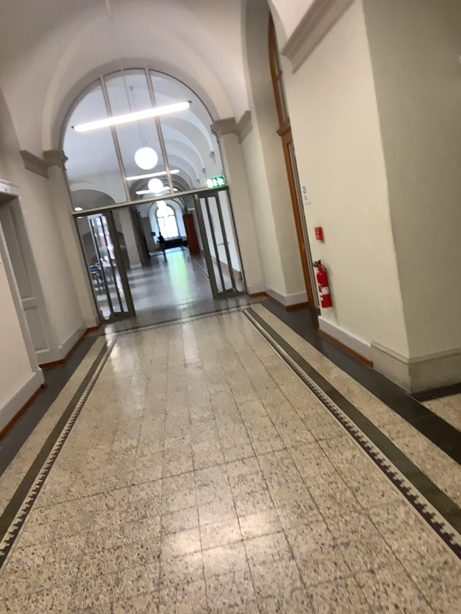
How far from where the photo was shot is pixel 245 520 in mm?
2582

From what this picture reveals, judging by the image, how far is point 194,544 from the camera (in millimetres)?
2471

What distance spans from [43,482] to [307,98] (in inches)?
159

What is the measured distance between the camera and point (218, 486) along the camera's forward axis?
2959 mm

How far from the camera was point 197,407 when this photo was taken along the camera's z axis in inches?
169

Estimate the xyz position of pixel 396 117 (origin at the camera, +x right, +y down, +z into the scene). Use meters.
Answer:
(1.13, -1.29, 3.51)

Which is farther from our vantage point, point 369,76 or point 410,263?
point 410,263

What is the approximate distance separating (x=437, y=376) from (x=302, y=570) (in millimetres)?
2090

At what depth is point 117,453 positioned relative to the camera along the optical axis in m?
3.69

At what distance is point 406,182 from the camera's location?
11.8 ft

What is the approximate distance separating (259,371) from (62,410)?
6.28 ft

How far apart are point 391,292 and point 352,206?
0.87 m

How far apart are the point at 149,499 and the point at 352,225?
8.91 feet

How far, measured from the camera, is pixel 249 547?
2.37 m

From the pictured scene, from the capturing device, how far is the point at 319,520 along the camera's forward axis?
247 centimetres

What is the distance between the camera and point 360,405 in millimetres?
3715

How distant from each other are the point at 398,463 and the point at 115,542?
1.56 meters

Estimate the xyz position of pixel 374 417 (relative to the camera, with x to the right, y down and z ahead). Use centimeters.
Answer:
(97, 76, 347)

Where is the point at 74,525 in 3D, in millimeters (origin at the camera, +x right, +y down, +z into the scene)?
(-874, 1227, 2846)

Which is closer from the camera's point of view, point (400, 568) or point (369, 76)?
point (400, 568)
